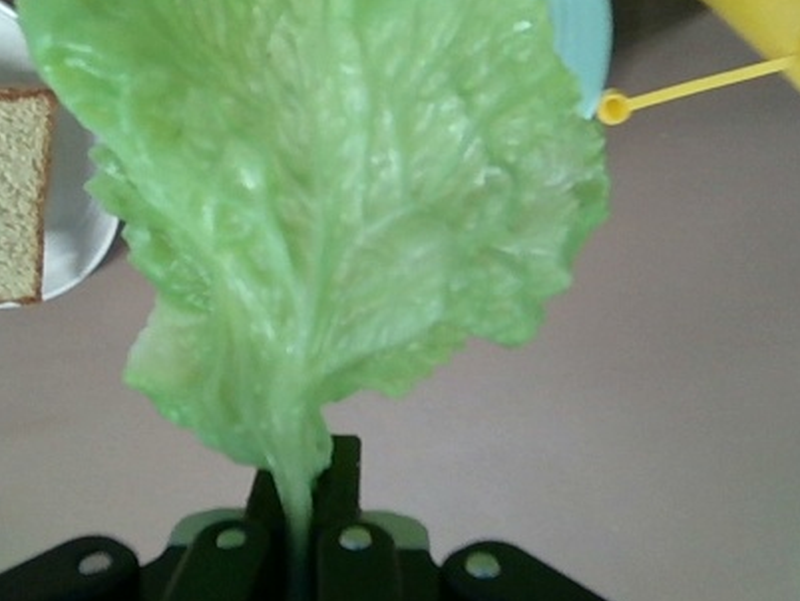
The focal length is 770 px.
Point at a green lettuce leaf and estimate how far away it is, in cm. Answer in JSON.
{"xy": [351, 160], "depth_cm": 13.0}
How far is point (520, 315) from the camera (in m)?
0.14
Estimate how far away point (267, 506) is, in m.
0.13
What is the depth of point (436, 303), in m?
0.13
